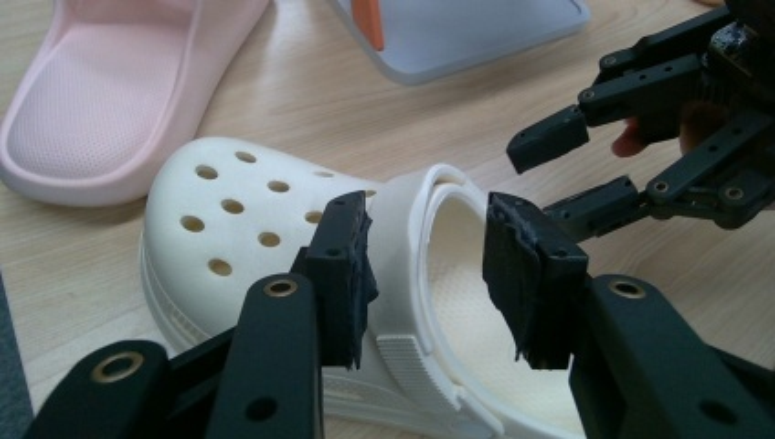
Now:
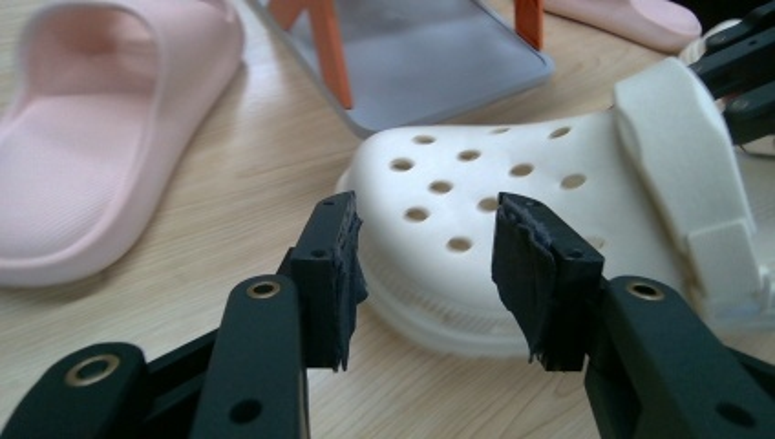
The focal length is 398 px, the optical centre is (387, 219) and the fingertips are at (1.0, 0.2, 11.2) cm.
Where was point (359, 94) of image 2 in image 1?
[390, 36]
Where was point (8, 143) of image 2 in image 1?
[48, 70]
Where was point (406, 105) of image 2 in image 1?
[434, 49]
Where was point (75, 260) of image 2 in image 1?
[118, 185]
